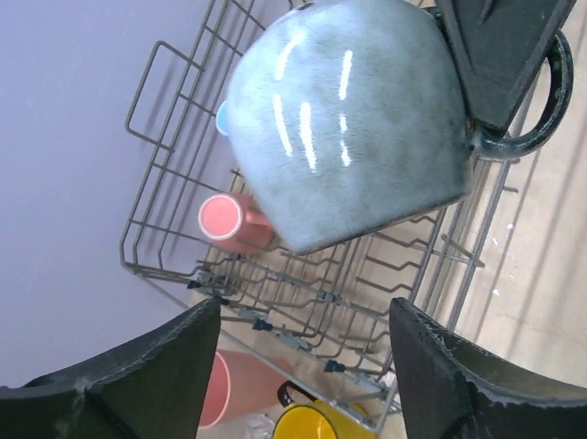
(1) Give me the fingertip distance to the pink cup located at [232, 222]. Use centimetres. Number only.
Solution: 34.3
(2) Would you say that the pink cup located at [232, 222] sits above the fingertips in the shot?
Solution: yes
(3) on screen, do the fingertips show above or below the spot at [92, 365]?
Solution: above
